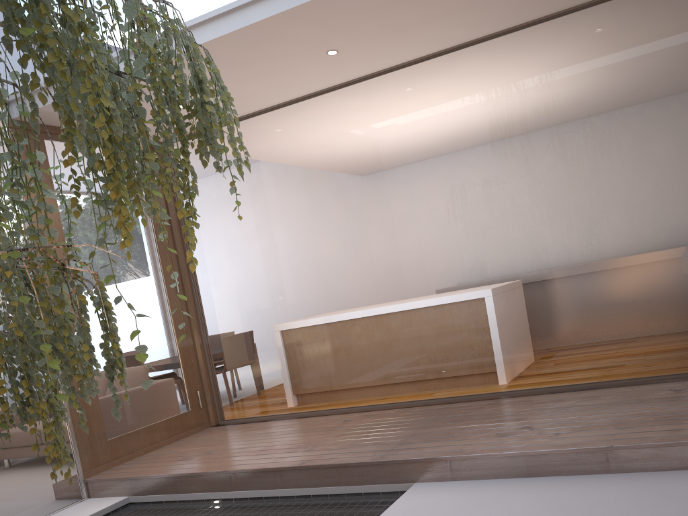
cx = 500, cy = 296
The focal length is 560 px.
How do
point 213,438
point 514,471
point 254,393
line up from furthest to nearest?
point 254,393 → point 213,438 → point 514,471

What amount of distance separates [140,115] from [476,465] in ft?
7.07

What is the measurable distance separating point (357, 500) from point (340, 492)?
0.62ft

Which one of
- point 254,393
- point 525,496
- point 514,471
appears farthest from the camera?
point 254,393

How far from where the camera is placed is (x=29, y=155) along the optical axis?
56.9 inches

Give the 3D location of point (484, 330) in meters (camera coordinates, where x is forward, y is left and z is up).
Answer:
(4.03, 0.13, -0.24)

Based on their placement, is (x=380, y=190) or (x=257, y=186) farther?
(x=257, y=186)

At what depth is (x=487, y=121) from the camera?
386cm

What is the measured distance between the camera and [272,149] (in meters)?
4.44

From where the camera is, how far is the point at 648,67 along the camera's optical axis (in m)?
3.49

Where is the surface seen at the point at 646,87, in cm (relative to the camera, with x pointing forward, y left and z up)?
(351, -86, 130)

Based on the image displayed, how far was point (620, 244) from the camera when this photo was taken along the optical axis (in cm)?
367

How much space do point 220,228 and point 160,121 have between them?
357 cm

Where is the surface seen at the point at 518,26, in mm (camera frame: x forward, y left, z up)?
(3711, -67, 1772)

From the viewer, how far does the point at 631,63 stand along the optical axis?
3.52 metres

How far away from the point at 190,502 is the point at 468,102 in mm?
3133

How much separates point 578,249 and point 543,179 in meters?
0.53

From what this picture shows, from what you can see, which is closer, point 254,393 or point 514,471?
point 514,471

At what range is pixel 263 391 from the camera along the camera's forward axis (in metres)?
4.73

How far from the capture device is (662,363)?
3.66 meters

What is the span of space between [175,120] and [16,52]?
3568 millimetres

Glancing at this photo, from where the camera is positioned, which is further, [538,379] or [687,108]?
[538,379]

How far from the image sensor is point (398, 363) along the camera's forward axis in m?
4.29
